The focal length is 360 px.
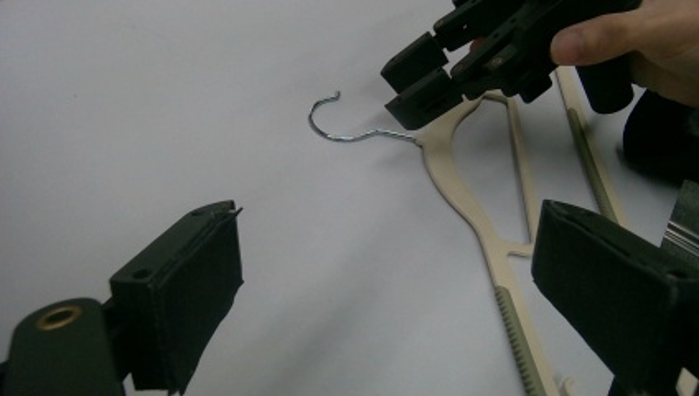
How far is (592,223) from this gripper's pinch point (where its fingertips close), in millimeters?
56

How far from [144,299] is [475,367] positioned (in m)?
0.140

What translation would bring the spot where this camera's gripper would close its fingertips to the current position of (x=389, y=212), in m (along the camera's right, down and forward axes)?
(0.013, 0.000, 0.090)

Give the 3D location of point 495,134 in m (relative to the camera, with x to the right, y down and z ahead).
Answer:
(0.105, -0.046, 0.259)

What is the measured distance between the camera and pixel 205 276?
0.078 meters

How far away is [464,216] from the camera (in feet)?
0.672

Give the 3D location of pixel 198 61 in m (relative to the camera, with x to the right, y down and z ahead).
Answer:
(-0.119, -0.107, 0.279)

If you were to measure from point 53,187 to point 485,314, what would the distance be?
0.232 meters

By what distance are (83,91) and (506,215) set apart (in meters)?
0.288

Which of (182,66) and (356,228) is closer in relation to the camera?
(356,228)

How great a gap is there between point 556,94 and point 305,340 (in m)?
0.285

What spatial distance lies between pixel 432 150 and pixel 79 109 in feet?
0.760

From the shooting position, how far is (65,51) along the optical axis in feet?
0.881

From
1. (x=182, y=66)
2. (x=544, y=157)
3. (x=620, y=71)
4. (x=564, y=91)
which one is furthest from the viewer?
(x=564, y=91)

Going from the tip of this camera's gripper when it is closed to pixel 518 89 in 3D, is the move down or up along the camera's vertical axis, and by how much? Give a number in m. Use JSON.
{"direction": "up", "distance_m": 0.063}

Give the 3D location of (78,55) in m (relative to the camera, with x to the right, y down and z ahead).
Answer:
(-0.205, -0.108, 0.267)

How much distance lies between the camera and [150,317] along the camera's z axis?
0.062 meters

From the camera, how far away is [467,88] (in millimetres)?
193

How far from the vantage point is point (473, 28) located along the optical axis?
0.725ft

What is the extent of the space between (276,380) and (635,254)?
0.128 m

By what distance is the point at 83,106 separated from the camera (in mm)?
232

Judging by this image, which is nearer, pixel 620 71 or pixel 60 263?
pixel 60 263

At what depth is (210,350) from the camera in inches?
5.76

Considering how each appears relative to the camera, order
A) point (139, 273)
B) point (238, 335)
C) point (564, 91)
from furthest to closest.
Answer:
point (564, 91) → point (238, 335) → point (139, 273)

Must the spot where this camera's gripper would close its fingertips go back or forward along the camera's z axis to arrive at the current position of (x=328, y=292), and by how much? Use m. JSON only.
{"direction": "forward", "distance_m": 0.055}

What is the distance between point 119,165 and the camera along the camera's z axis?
0.668 feet
